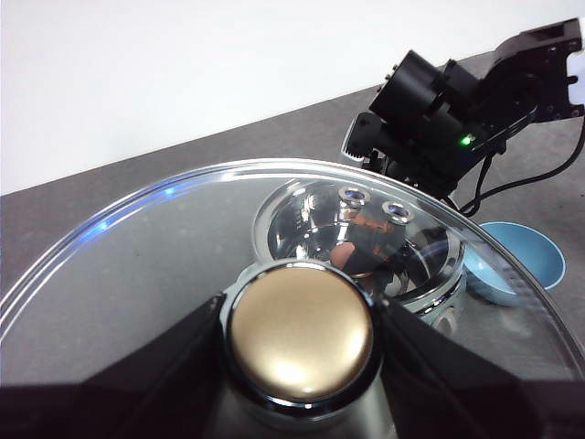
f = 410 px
From the lens, the lid at x=138, y=275 is about 17.4 centimeters away.
From where the picture was taken, point x=66, y=333 is about 15.6 centimeters away.
The range from the camera to point x=212, y=277 is 18.2 centimeters.
Along the camera's viewing axis, point x=30, y=326 is 15.3 centimeters out.
Of point x=477, y=139 and point x=327, y=152, the camera is closer to point x=477, y=139.
